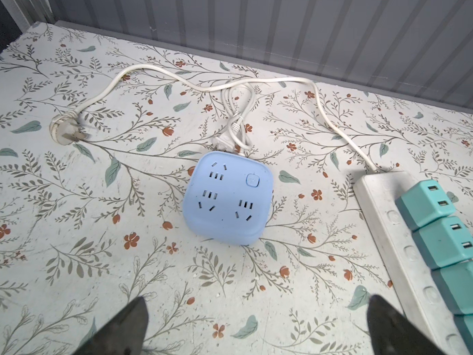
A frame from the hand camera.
Prompt: If the image is revealed gradually from the bottom up, which of the loose plug at <66, 131> or the blue cube socket at <228, 197> appears first? Format: JSON
Response: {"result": "the blue cube socket"}

Prompt: Would cropping away the right half of this picture keep the loose plug at <66, 131> in view? Format: JSON
Response: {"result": "yes"}

Prompt: In a copy of this image mirrored left-to-right, is the blue cube socket at <228, 197> to the right or left of the loose plug at <66, 131>? Format: JSON
Response: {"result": "left"}

